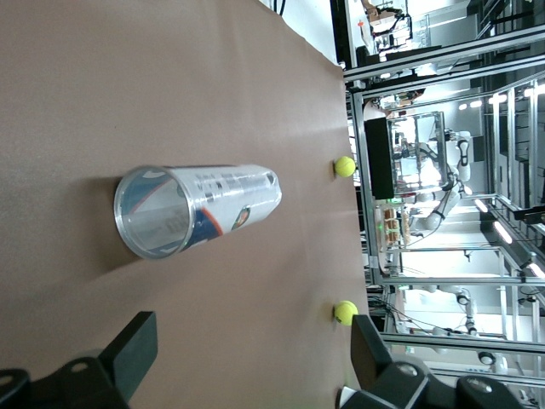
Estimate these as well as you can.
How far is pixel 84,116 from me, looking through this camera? about 0.253 metres
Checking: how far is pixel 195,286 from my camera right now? about 0.363 metres
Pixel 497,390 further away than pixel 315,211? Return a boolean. false
